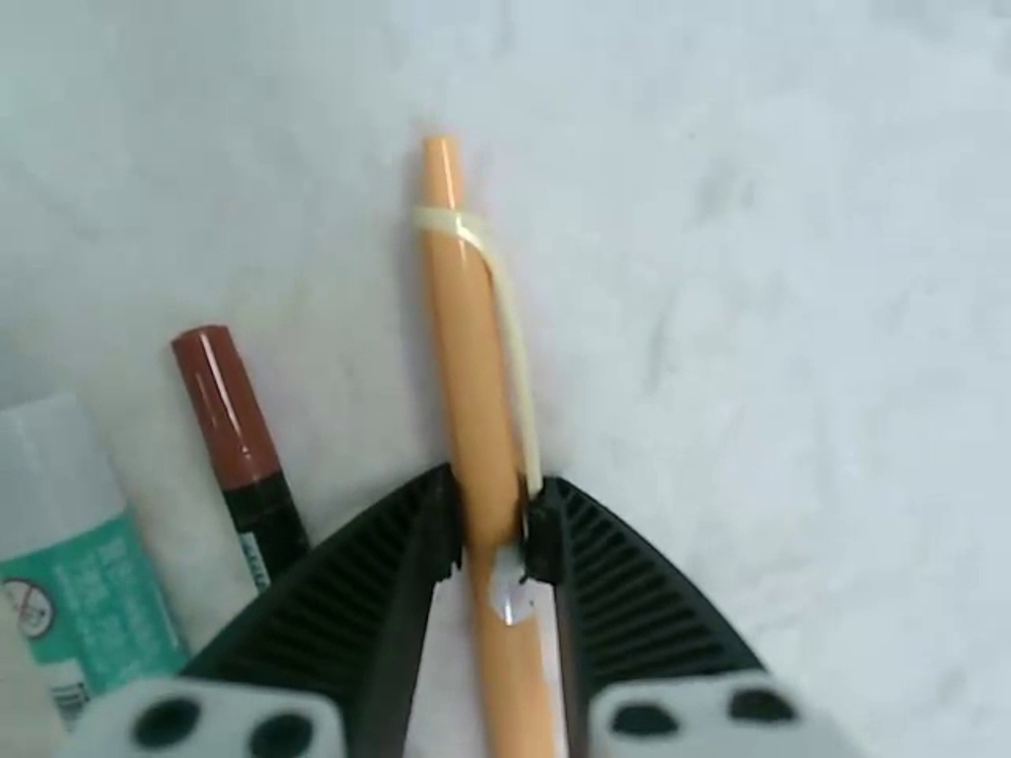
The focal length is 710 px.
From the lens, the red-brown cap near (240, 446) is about 11.5 cm away.
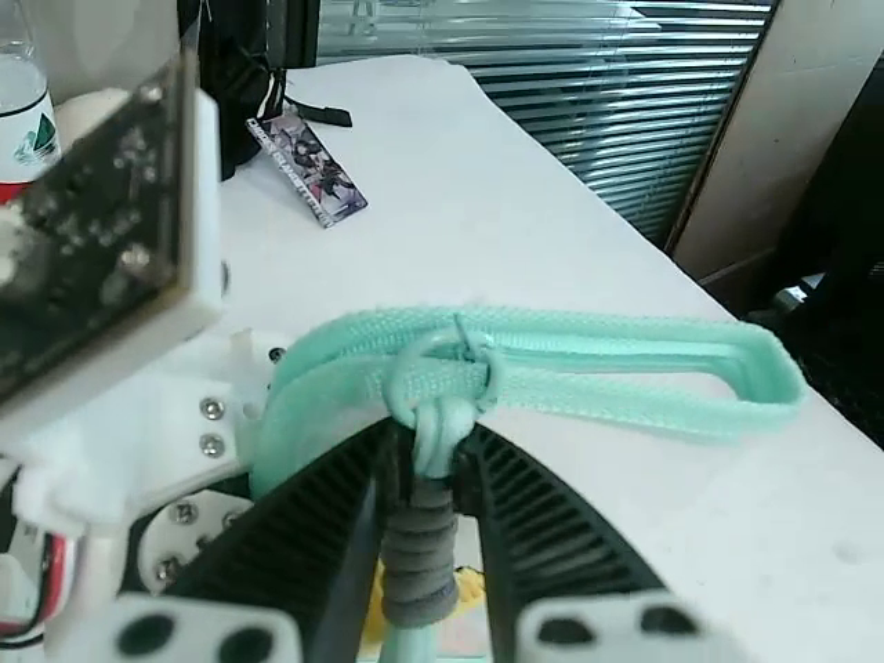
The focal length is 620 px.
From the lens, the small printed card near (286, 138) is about 47.4 cm away.
